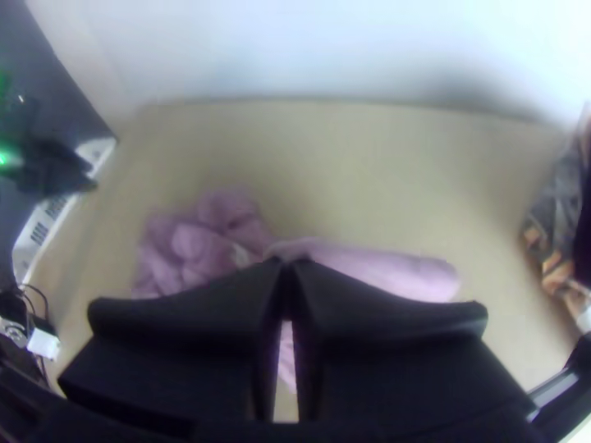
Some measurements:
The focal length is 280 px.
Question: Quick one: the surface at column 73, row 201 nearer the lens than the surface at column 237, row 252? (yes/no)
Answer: No.

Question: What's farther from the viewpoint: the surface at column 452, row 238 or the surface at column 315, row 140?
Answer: The surface at column 315, row 140.

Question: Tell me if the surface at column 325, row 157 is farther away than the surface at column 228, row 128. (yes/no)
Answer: No.

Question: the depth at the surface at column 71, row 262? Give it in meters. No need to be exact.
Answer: 0.47 m.

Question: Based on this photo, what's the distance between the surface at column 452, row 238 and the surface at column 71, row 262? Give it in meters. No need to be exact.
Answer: 0.70 m.

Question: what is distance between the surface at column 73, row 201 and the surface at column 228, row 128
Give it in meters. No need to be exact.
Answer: 0.50 m.

